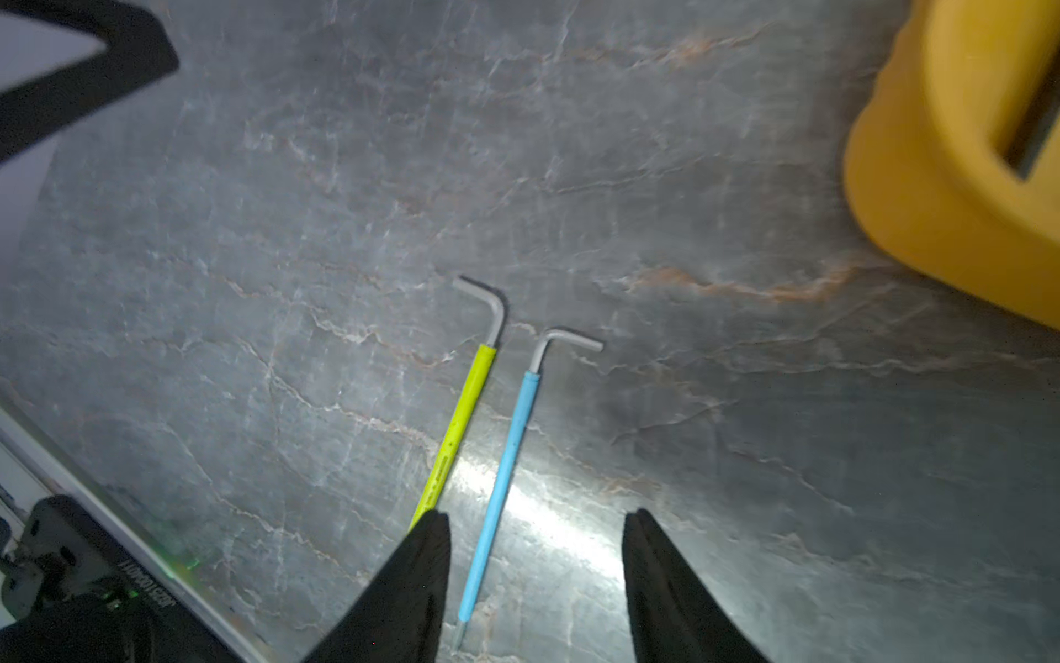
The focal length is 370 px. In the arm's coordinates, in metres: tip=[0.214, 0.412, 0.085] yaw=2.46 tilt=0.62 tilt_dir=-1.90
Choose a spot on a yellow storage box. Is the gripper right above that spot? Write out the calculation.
Yellow storage box: at (917, 188)
Spot straight below the gripper: (571, 467)
Gap right in the image ≈ 0.102 m
Gap up in the image ≈ 0.085 m
Image right, in the arm's axes = (cos(yaw), sin(yaw)) = (cos(2.46), sin(2.46)) = (-0.777, 0.630)
Image up, in the arm's axes = (-sin(yaw), cos(yaw)) = (-0.630, -0.777)
Move = gap right * image right + gap up * image up = 0.102 * (-0.777, 0.630) + 0.085 * (-0.630, -0.777) = (-0.133, -0.002) m
Goal = tip + move = (0.214, 0.412) + (-0.133, -0.002) = (0.081, 0.410) m
Distance to move = sqrt((-0.133)^2 + (-0.002)^2) = 0.133 m
Lined up (within 0.02 m)? 0.133 >= 0.02, so no
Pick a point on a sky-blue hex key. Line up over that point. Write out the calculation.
Sky-blue hex key: at (505, 459)
Spot straight below the gripper: (571, 467)
Gap right in the image ≈ -0.029 m
Gap up in the image ≈ 0.002 m
Image right, in the arm's axes = (cos(yaw), sin(yaw)) = (cos(2.46), sin(2.46)) = (-0.777, 0.630)
Image up, in the arm's axes = (-sin(yaw), cos(yaw)) = (-0.630, -0.777)
Move = gap right * image right + gap up * image up = -0.029 * (-0.777, 0.630) + 0.002 * (-0.630, -0.777) = (0.021, -0.020) m
Goal = tip + move = (0.214, 0.412) + (0.021, -0.020) = (0.235, 0.392) m
Distance to move = sqrt(0.021^2 + (-0.020)^2) = 0.029 m
Already lined up (within 0.02 m)? 0.029 >= 0.02, so no
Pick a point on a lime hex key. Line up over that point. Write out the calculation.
Lime hex key: at (459, 436)
Spot straight below the gripper: (571, 467)
Gap right in the image ≈ -0.052 m
Gap up in the image ≈ 0.010 m
Image right, in the arm's axes = (cos(yaw), sin(yaw)) = (cos(2.46), sin(2.46)) = (-0.777, 0.630)
Image up, in the arm's axes = (-sin(yaw), cos(yaw)) = (-0.630, -0.777)
Move = gap right * image right + gap up * image up = -0.052 * (-0.777, 0.630) + 0.010 * (-0.630, -0.777) = (0.034, -0.041) m
Goal = tip + move = (0.214, 0.412) + (0.034, -0.041) = (0.248, 0.371) m
Distance to move = sqrt(0.034^2 + (-0.041)^2) = 0.053 m
Already lined up (within 0.02 m)? 0.053 >= 0.02, so no
